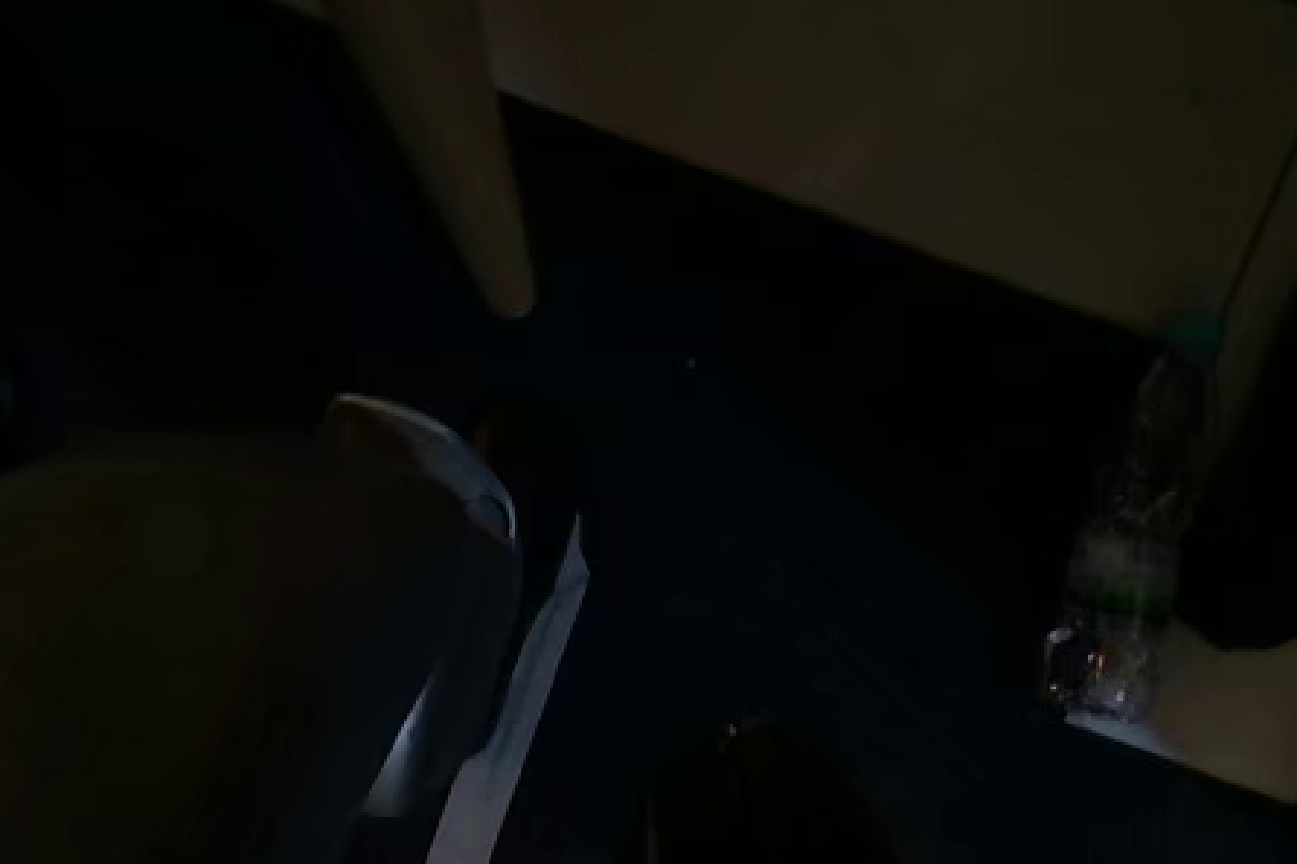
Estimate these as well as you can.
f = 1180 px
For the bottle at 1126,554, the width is 4.5 cm.
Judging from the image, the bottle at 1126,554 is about 19.9 cm long.
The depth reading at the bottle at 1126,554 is 54.9 cm.
